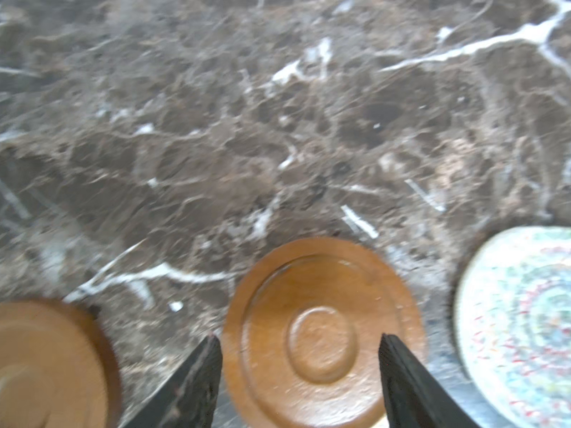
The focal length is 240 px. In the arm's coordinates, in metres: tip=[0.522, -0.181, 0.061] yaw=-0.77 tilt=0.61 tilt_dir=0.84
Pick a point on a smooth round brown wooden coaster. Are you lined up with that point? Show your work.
Smooth round brown wooden coaster: at (322, 334)
Spot straight below the gripper: (300, 325)
Error right in the image ≈ 0.012 m
Error up in the image ≈ -0.005 m
Image right, in the arm's axes = (cos(yaw), sin(yaw)) = (cos(-0.77), sin(-0.77)) = (0.718, -0.696)
Image up, in the arm's axes = (-sin(yaw), cos(yaw)) = (0.696, 0.718)
Move = error right × image right + error up × image up = 0.012 × (0.718, -0.696) + (-0.005) × (0.696, 0.718) = (0.005, -0.012) m
Target = tip + move = (0.522, -0.181) + (0.005, -0.012) = (0.527, -0.193) m
Distance to move = √(0.005² + (-0.012)²) = 0.013 m
Lined up (within 0.02 m)? 0.013 < 0.02, so yes
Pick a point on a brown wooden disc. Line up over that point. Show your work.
Brown wooden disc: at (317, 289)
Spot straight below the gripper: (300, 325)
Error right in the image ≈ 0.009 m
Error up in the image ≈ 0.018 m
Image right, in the arm's axes = (cos(yaw), sin(yaw)) = (cos(-0.77), sin(-0.77)) = (0.718, -0.696)
Image up, in the arm's axes = (-sin(yaw), cos(yaw)) = (0.696, 0.718)
Move = error right × image right + error up × image up = 0.009 × (0.718, -0.696) + 0.018 × (0.696, 0.718) = (0.019, 0.007) m
Target = tip + move = (0.522, -0.181) + (0.019, 0.007) = (0.541, -0.174) m
Distance to move = √(0.019² + 0.007²) = 0.02025 m
Lined up before the move (within 0.02 m)? 0.02025 ≥ 0.02, so no
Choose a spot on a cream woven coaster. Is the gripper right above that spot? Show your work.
Cream woven coaster: at (554, 325)
Spot straight below the gripper: (300, 325)
Error right in the image ≈ 0.136 m
Error up in the image ≈ -0.001 m
Image right, in the arm's axes = (cos(yaw), sin(yaw)) = (cos(-0.77), sin(-0.77)) = (0.718, -0.696)
Image up, in the arm's axes = (-sin(yaw), cos(yaw)) = (0.696, 0.718)
Move = error right × image right + error up × image up = 0.136 × (0.718, -0.696) + (-0.001) × (0.696, 0.718) = (0.097, -0.095) m
Target = tip + move = (0.522, -0.181) + (0.097, -0.095) = (0.619, -0.276) m
Distance to move = √(0.097² + (-0.095)²) = 0.136 m
Lined up (within 0.02 m)? 0.136 ≥ 0.02, so no
